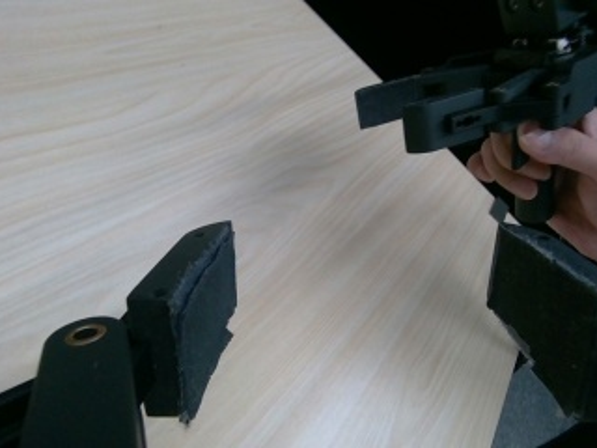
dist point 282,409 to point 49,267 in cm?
15.0cm.
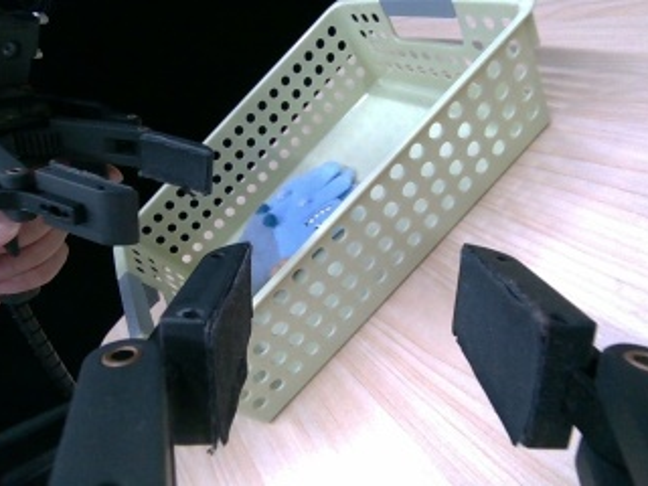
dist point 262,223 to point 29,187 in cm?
19.7cm.
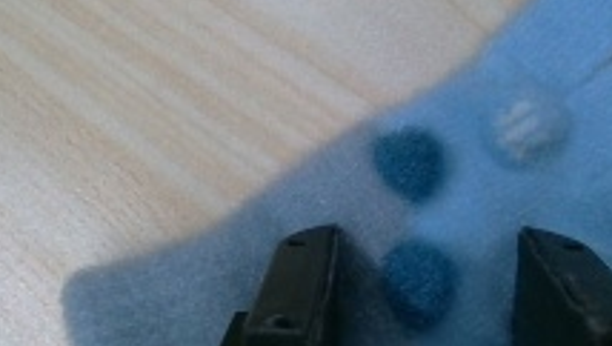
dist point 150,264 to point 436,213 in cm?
5.3cm.
